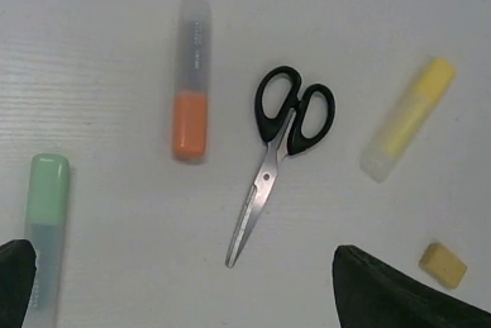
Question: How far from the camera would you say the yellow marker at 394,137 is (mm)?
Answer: The camera is 392 mm from the yellow marker at 394,137.

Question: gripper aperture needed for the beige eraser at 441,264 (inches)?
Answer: 1.0 in, roughly.

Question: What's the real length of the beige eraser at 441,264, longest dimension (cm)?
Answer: About 3.7 cm, I think.

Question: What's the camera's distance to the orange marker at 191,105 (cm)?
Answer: It's roughly 34.6 cm from the lens.

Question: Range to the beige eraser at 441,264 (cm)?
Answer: Its depth is about 39.0 cm.

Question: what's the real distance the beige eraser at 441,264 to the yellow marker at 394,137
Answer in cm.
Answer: Best guess: 10.7 cm.

